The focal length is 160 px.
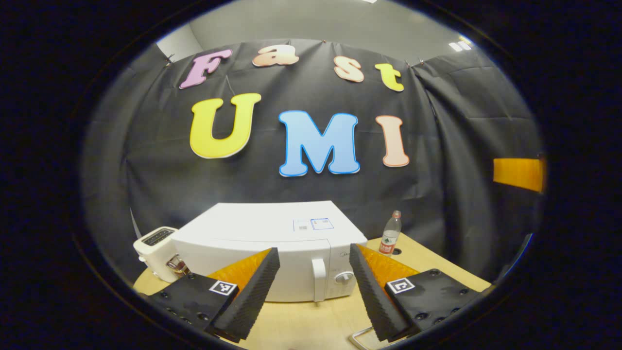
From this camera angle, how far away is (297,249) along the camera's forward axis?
0.803 ft

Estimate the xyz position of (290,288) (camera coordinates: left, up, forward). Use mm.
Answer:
(46, -275, 257)

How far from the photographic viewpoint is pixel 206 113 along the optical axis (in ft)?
1.717

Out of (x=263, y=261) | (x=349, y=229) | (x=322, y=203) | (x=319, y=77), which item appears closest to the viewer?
(x=263, y=261)

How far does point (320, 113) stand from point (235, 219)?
584mm

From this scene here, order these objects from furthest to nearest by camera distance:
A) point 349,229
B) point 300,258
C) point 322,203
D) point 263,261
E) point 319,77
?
point 319,77, point 322,203, point 349,229, point 300,258, point 263,261

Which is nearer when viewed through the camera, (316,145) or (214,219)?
(214,219)

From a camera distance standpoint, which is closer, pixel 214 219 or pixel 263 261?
pixel 263 261

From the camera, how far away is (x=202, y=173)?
52.8 cm

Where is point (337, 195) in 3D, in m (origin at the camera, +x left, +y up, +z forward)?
(-0.117, -0.086, 0.670)

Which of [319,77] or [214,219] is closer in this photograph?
[214,219]

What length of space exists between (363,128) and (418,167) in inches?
15.78

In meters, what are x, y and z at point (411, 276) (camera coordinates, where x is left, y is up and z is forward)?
(-0.065, -0.072, 0.064)

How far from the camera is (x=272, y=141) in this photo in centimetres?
60.3

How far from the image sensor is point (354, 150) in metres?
0.665

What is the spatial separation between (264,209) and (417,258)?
2.048ft

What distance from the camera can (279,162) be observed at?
615 mm

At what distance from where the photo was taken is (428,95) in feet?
2.379

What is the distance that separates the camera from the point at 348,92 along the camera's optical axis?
2.133 ft

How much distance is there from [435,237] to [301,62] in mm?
1400

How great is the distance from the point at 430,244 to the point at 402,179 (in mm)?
559

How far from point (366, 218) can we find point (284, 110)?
684 mm

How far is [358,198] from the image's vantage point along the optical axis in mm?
687
